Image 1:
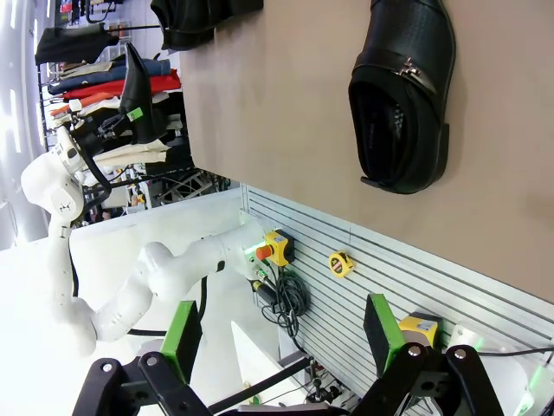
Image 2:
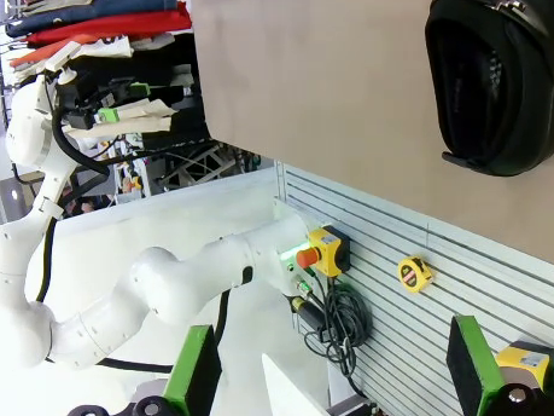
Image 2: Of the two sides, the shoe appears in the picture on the right.
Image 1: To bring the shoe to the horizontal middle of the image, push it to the left.
